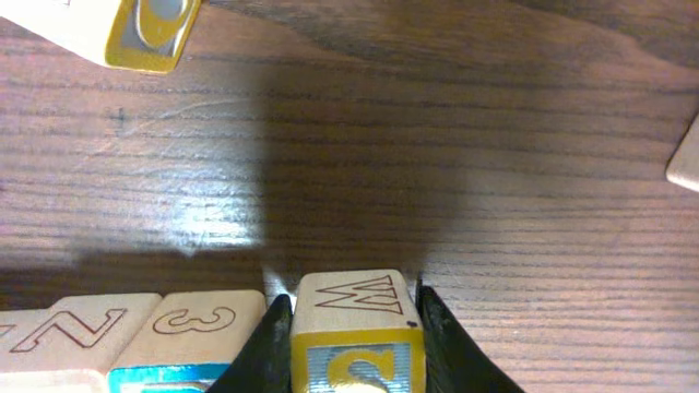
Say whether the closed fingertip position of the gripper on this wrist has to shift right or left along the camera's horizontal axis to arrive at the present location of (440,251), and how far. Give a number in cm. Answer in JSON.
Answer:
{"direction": "right", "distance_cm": 2.8}

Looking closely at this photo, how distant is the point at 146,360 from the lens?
0.080 metres

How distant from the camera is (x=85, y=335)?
0.087m

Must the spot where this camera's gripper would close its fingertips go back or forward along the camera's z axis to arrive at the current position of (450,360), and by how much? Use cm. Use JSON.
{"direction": "back", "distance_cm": 3.2}

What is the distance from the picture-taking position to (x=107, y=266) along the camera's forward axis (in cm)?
10.1

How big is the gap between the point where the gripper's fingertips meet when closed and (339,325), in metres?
0.016

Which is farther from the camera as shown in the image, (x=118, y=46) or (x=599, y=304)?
(x=599, y=304)

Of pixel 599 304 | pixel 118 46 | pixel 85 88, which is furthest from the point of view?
pixel 599 304

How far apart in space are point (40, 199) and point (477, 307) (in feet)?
0.422

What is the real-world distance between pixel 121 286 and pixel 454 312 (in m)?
0.100

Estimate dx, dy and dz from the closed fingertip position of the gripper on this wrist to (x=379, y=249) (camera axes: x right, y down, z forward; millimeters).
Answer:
(10, -19, 8)

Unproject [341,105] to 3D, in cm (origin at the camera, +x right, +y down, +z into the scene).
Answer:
(-0.1, -2.3, 9.1)

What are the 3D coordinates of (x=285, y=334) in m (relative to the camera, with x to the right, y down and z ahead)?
(-0.013, 0.031, 0.078)

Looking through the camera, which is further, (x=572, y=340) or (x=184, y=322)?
(x=572, y=340)

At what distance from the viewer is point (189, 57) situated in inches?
3.40

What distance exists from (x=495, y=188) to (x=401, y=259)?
33 mm

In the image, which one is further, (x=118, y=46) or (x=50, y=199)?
(x=50, y=199)

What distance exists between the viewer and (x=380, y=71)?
89mm

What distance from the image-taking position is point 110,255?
0.327 ft

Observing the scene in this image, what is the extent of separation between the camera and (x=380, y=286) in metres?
0.095

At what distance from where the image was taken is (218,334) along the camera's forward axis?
87 mm

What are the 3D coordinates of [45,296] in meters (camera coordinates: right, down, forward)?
(-0.088, 0.030, 0.102)

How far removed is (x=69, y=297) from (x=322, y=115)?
0.298 feet

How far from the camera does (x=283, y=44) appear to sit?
8.7 cm

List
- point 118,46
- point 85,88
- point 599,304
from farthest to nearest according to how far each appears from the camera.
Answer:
point 599,304, point 85,88, point 118,46

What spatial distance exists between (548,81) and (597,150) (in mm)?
25

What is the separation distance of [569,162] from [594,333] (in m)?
0.060
